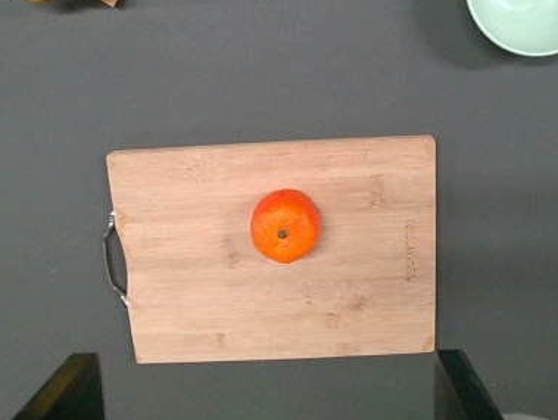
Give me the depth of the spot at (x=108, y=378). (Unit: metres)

0.669 metres.

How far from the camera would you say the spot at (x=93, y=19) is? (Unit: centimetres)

55.2 centimetres.

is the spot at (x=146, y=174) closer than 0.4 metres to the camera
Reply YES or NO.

NO.

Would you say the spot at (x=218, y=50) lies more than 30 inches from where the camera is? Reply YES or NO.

NO.

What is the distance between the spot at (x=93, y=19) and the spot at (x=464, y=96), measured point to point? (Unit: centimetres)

37.2 centimetres.

